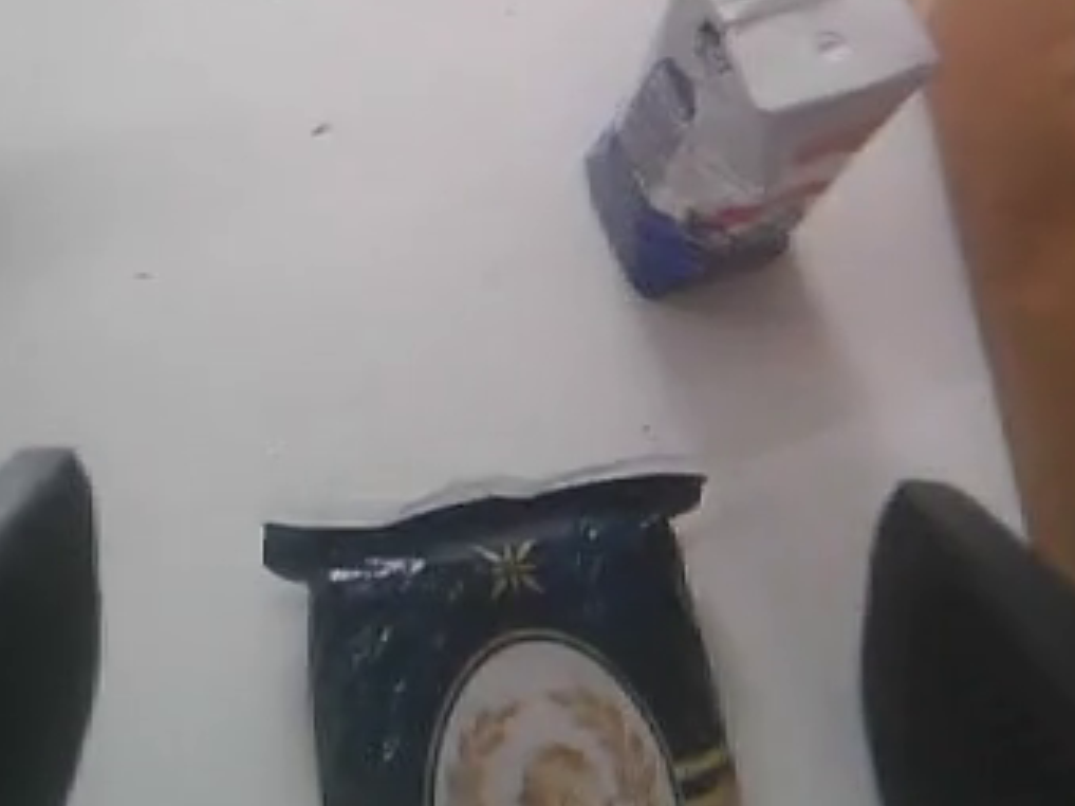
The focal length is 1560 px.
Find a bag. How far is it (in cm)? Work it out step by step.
Location: (524, 766)
Endpoints: (326, 805), (723, 742)
Span in the image = sqrt((723 - 326)^2 + (805 - 742)^2) = 402 px
Real span: about 8.3 cm
Distance = focal length * real span / span in the image = 1560 * 8.3 / 402 = 32.2 cm
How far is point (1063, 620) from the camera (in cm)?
9.7
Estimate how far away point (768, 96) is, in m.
0.31
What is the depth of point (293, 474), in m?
0.36
